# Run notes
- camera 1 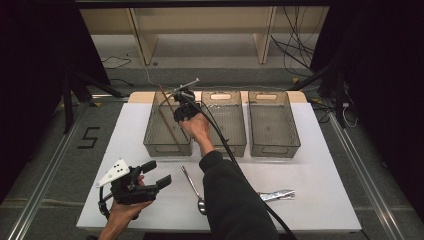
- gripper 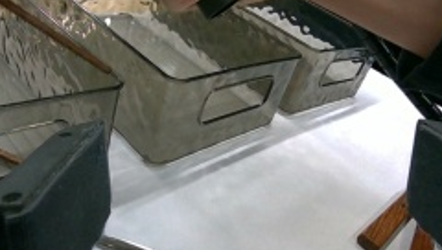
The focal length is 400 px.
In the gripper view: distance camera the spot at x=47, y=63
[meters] Depth: 0.291 m.
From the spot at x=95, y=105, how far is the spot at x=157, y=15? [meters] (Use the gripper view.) Close to 0.309 m.
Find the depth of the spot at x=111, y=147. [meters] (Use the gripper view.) Approximately 0.300 m.
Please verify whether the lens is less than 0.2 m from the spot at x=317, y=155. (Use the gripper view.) No.
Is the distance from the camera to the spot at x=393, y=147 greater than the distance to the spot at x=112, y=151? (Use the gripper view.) Yes.
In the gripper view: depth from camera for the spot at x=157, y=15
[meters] Roughly 0.505 m from the viewpoint.
